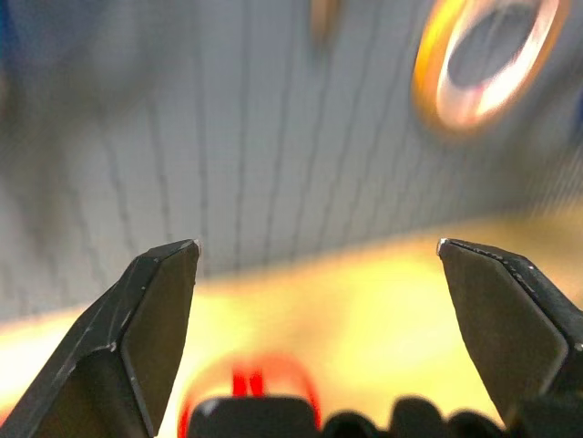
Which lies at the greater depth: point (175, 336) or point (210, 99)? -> In terms of distance to the camera, between point (175, 336) and point (210, 99) the larger belongs to point (210, 99).
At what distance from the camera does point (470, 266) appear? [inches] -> As far as I can tell, point (470, 266) is 3.6 inches from the camera.
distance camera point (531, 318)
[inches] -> The distance between the lens and point (531, 318) is 2.7 inches.
